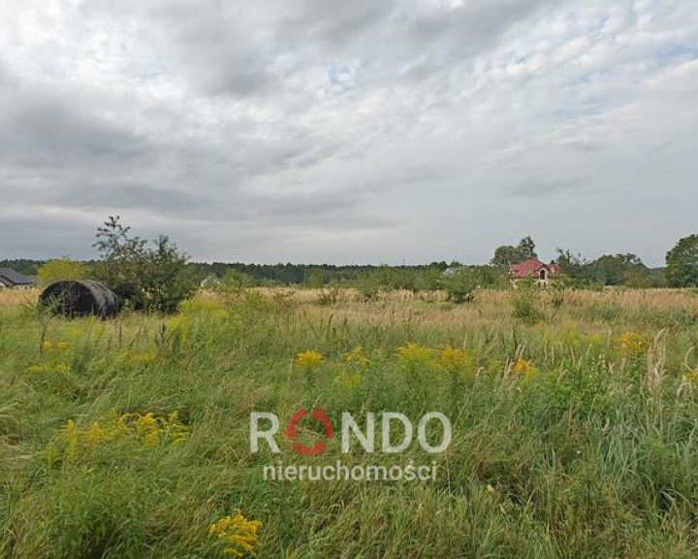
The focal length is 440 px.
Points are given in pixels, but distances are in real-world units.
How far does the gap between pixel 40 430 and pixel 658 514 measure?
4.06m

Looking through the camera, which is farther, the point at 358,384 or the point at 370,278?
the point at 370,278

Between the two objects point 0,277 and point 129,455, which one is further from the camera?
point 0,277

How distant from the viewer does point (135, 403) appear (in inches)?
146

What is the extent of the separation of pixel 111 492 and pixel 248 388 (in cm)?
221

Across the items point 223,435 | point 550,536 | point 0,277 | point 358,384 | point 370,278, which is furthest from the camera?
point 0,277

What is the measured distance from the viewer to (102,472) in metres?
2.32

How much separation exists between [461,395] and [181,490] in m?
2.40

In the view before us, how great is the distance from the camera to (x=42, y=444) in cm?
295

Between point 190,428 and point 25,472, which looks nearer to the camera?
point 25,472

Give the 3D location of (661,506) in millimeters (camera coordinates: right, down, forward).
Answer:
(1924, 1393, 2730)

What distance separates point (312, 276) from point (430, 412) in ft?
81.9

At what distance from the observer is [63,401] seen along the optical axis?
3719mm

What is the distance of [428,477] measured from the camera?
2.80 m

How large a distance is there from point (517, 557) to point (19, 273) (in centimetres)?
9520

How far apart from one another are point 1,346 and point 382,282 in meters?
19.3

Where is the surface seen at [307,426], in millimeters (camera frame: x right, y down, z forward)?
(-334, 1191, 3598)

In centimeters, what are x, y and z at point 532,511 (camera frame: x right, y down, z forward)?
(104, 131, 251)

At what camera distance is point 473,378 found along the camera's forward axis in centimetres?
418

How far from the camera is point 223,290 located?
1215cm

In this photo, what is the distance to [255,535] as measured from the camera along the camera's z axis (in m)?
2.01

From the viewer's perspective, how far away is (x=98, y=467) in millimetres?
2445

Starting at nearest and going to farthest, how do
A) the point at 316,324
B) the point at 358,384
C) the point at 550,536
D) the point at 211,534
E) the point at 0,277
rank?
the point at 211,534, the point at 550,536, the point at 358,384, the point at 316,324, the point at 0,277
